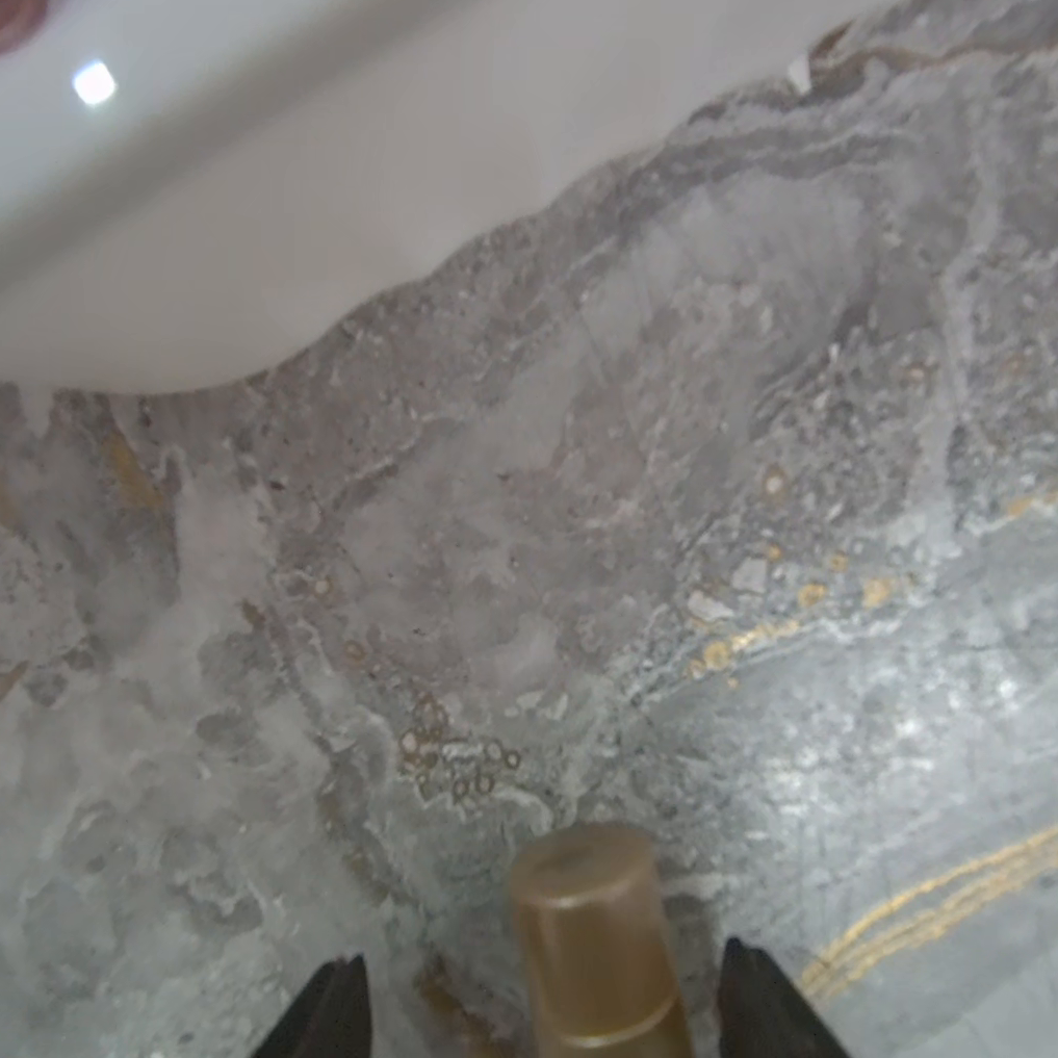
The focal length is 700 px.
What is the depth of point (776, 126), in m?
0.09
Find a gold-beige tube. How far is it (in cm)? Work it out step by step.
Pixel: (612, 1032)
Edge pixels: (535, 1027), (681, 1001)
Span in pixels = sqrt((681 - 535)**2 + (1027 - 1001)**2) = 148 px
Physical span ~ 1.9 cm
Depth = focal length * physical span / span in pixels = 700 * 1.9 / 148 = 9.0 cm
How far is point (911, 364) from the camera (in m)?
0.09
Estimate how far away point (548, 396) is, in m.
0.09
